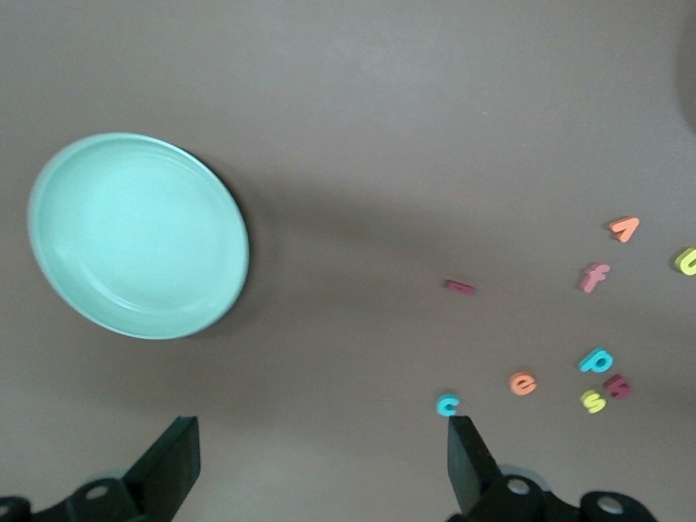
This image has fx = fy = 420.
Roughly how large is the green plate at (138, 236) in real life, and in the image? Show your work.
True size ≈ 20.0 cm
Edge pixels: (56, 154), (219, 317)
Apparent size = √((219 − 56)² + (317 − 154)²) = 231 px
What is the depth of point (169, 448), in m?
0.125
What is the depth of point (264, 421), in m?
0.488
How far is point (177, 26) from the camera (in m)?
0.355
